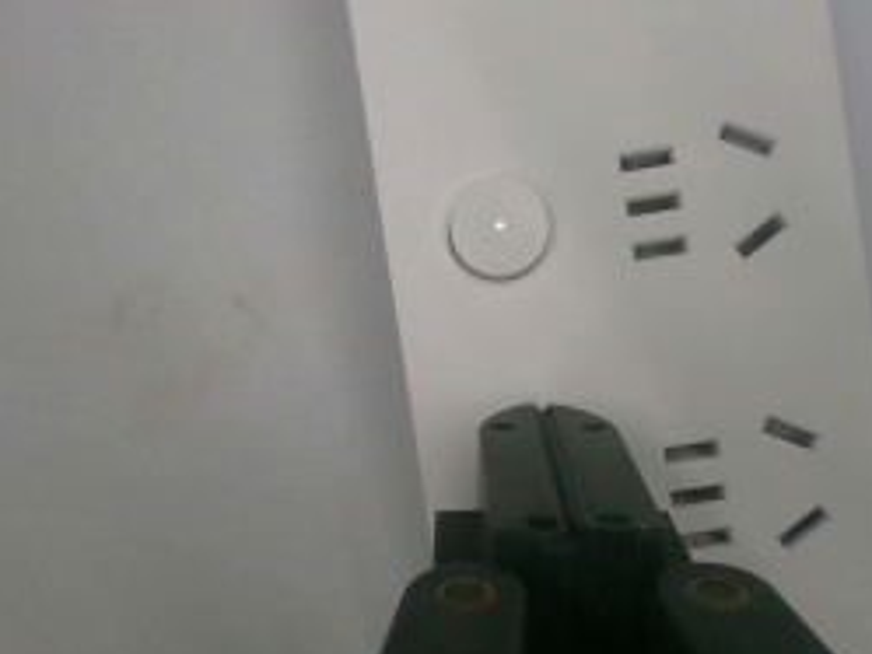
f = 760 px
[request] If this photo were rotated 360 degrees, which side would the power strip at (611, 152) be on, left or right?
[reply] right
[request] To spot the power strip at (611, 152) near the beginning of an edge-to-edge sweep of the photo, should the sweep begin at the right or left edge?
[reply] right
